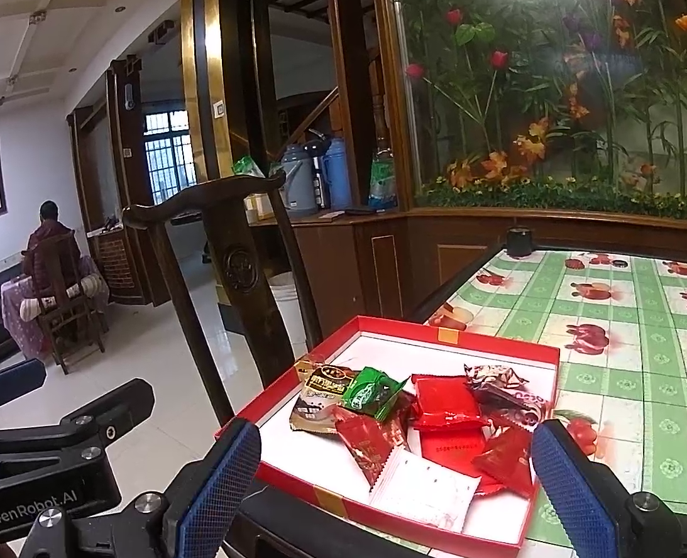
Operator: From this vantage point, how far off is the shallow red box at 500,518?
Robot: Approximately 21.8 cm
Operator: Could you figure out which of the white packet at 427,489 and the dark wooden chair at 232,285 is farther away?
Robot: The dark wooden chair
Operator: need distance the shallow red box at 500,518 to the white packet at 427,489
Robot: Approximately 5.9 cm
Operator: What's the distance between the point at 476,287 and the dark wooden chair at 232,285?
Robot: Approximately 47.2 cm
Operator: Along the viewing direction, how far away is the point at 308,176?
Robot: Approximately 189.2 cm
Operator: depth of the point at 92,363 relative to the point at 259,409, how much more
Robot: Approximately 212.1 cm
